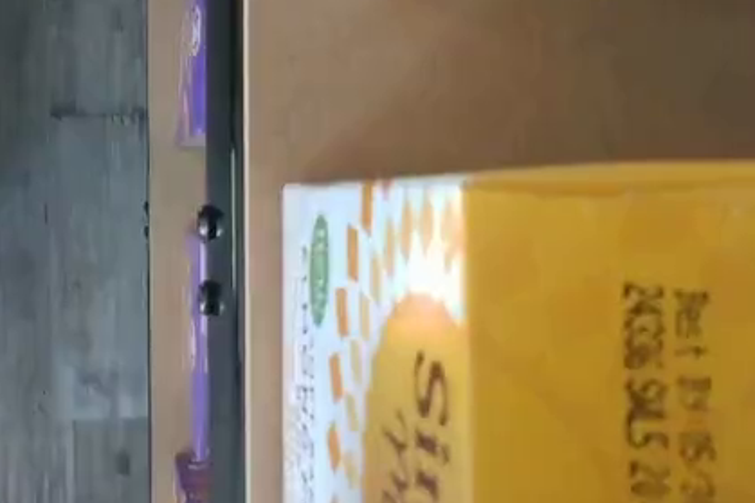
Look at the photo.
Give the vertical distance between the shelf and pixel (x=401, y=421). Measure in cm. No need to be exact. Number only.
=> 11
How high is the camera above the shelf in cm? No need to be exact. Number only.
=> 24
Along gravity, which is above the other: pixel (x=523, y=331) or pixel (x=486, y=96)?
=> pixel (x=523, y=331)
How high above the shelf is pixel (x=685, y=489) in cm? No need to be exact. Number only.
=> 14
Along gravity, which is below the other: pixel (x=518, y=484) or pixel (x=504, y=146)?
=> pixel (x=504, y=146)
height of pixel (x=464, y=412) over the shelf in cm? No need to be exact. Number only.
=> 14
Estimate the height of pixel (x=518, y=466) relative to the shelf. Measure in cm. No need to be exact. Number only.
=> 14
